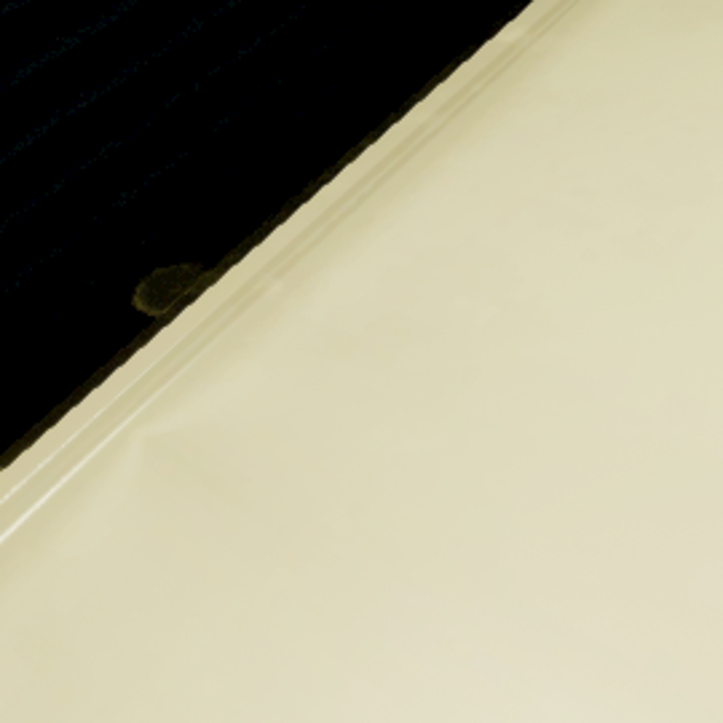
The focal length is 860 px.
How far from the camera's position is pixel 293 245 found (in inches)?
39.2

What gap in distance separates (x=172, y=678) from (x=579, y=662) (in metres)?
0.28

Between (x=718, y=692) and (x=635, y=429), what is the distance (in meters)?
0.20

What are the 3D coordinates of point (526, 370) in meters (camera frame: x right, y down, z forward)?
(0.14, 0.00, 0.80)

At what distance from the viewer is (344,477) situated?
0.76 meters

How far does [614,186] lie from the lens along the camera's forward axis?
37.6 inches

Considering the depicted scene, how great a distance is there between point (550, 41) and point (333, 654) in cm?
92

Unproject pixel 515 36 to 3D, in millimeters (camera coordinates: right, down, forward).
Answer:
(220, -472, 1229)

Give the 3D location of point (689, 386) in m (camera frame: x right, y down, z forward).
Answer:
(0.25, 0.01, 0.75)

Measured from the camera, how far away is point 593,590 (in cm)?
65

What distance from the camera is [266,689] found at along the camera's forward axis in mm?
649

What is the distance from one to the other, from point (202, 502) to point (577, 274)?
0.41 metres

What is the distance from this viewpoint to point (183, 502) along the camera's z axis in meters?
0.78

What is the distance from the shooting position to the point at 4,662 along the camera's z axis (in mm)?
709

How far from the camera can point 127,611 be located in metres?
0.72

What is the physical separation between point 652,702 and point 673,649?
0.12 feet

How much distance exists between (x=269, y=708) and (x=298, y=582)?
0.09 meters

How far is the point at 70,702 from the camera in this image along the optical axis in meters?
0.67
